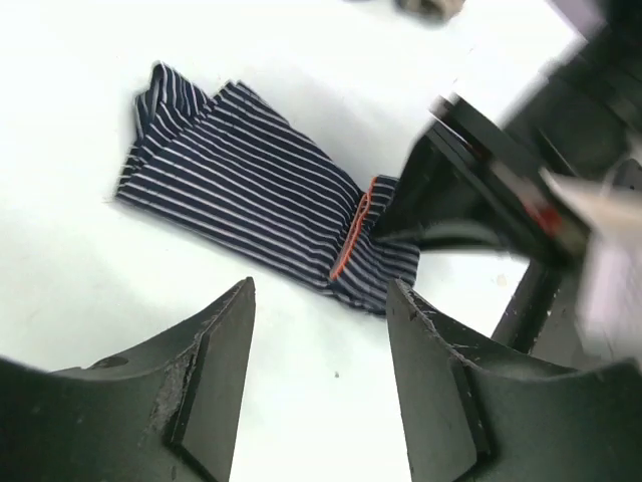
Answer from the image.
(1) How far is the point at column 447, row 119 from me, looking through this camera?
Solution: 210 millimetres or so.
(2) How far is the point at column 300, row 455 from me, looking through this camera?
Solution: 227 millimetres or so.
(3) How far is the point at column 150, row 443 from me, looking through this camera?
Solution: 63 millimetres or so.
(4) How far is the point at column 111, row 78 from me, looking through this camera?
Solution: 256 millimetres or so.
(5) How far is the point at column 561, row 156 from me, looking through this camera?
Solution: 175 millimetres or so.
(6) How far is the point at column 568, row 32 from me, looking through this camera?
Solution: 529 millimetres or so.
